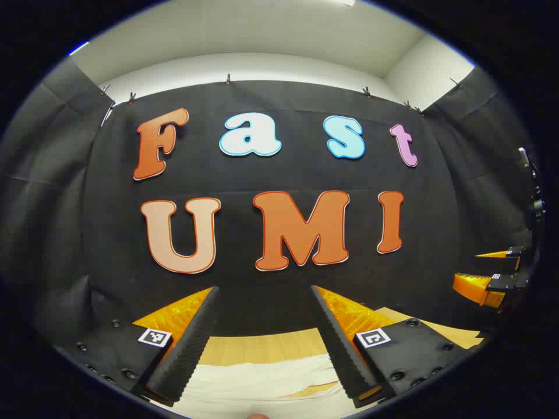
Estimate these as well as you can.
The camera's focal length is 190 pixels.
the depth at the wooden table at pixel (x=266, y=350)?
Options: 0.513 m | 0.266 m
0.513 m

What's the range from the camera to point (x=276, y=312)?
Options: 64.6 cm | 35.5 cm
64.6 cm

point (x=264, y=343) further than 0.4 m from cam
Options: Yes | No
Yes

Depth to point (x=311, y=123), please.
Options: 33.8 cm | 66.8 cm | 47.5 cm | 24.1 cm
66.8 cm

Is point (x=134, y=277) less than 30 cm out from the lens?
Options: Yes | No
No

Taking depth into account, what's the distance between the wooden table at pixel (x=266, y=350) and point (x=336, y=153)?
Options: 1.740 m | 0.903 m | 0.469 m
0.903 m

